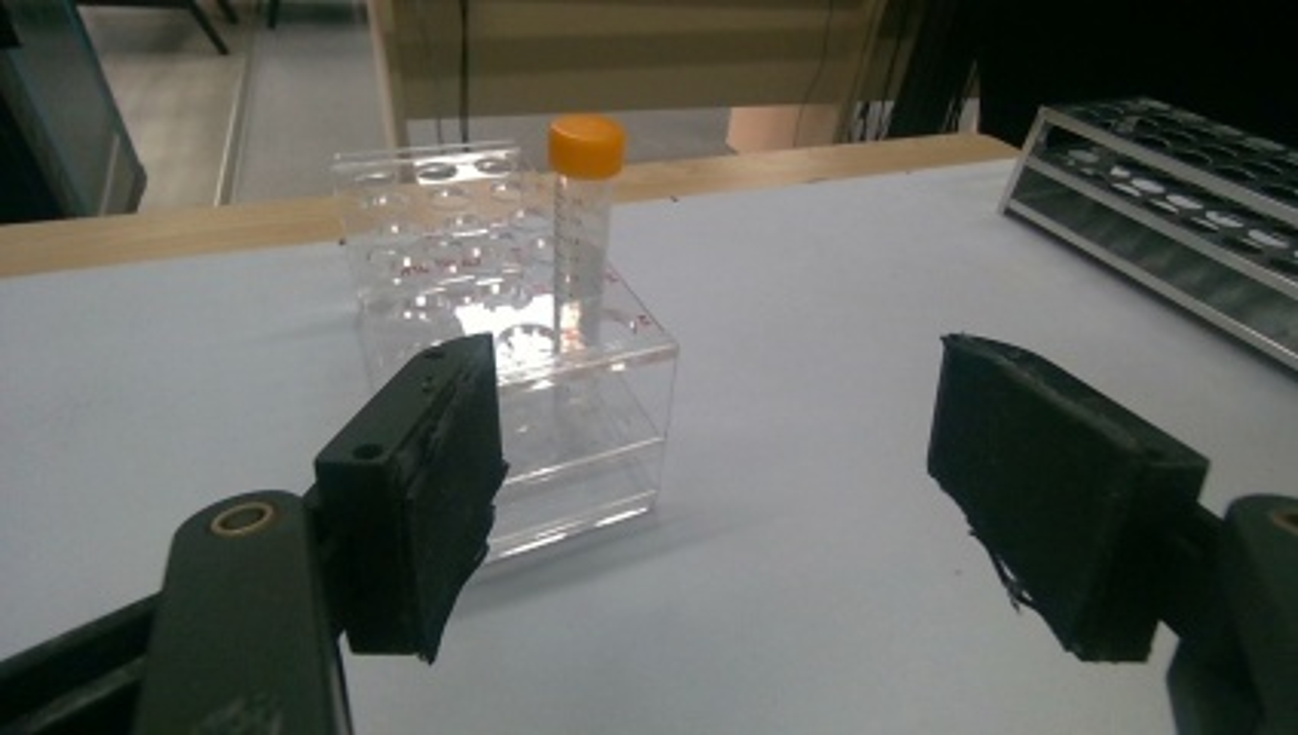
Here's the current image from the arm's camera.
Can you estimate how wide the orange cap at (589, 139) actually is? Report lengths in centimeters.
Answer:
2.0 centimeters
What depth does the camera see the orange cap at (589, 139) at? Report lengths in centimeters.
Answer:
17.5 centimeters
